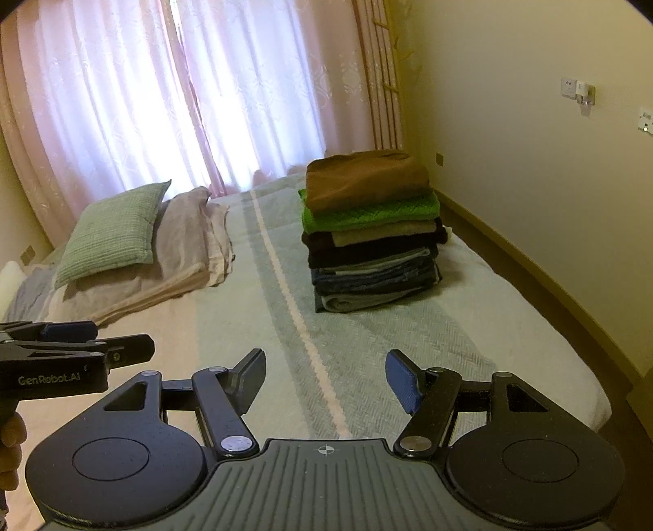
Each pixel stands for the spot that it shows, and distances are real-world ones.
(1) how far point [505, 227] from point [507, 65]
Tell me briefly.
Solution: About 0.99 m.
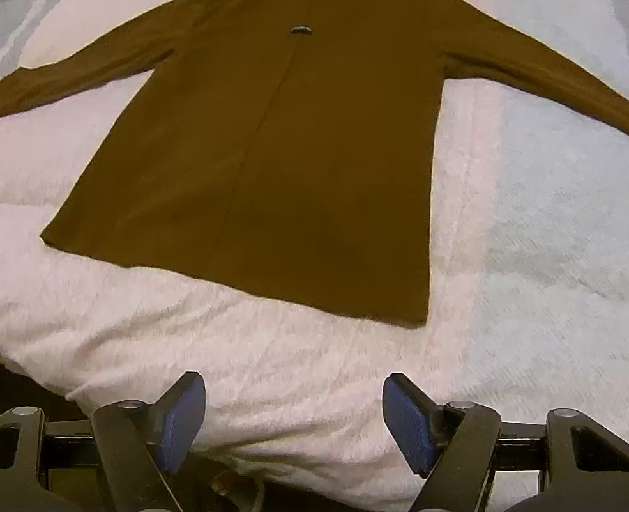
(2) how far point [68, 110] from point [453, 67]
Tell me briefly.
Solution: About 0.56 m.
